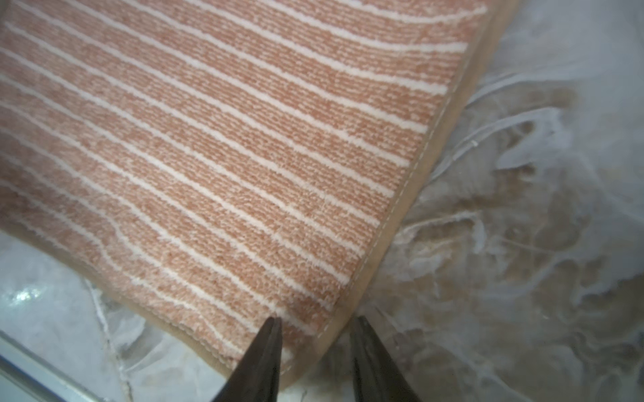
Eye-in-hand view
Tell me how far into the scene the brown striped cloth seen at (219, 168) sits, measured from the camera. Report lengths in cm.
Approximately 11.1 cm.
